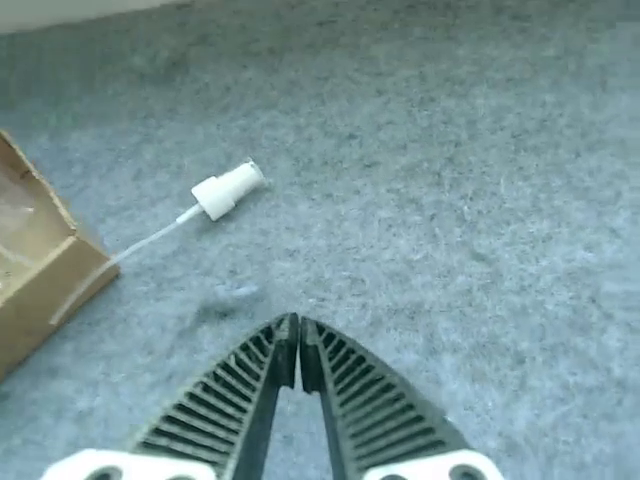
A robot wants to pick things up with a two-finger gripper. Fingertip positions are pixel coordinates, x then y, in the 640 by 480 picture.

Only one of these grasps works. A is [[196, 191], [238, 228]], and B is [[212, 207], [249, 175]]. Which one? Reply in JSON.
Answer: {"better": "A", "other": "too_narrow"}

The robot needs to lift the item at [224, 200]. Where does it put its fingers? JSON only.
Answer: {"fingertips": [[171, 228], [299, 162]]}

